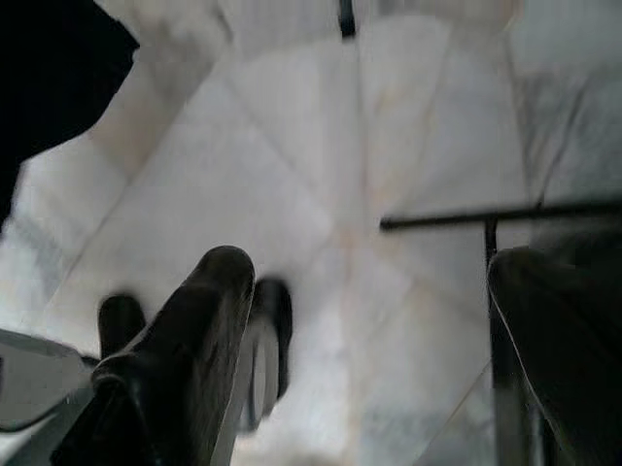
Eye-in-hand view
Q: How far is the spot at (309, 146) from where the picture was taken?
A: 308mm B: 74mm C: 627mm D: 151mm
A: C
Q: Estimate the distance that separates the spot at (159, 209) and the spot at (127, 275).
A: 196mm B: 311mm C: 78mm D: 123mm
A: D
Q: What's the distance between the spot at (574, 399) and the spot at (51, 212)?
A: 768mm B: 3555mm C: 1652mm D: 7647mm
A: A
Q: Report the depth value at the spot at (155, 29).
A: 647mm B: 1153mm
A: A
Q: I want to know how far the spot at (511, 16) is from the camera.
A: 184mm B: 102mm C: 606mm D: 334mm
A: C
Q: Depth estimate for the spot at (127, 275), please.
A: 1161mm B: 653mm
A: B
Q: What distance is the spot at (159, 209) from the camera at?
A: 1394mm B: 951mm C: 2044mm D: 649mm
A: D
